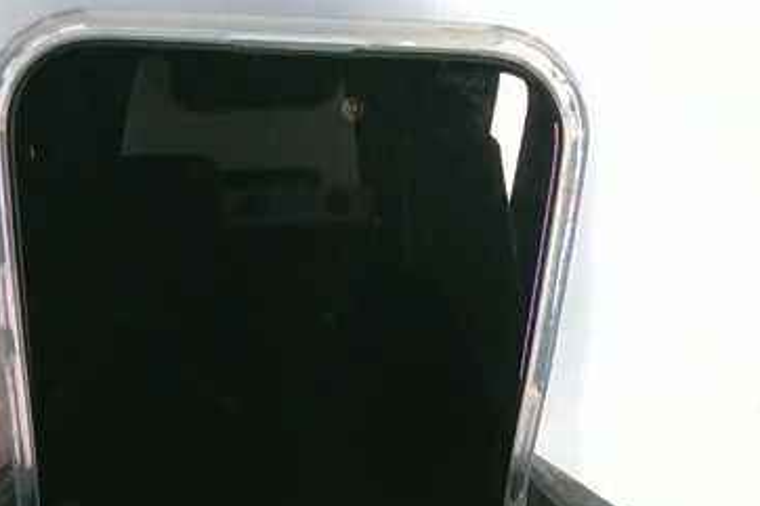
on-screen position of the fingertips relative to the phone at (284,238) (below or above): below
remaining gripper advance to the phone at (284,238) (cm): 0.9
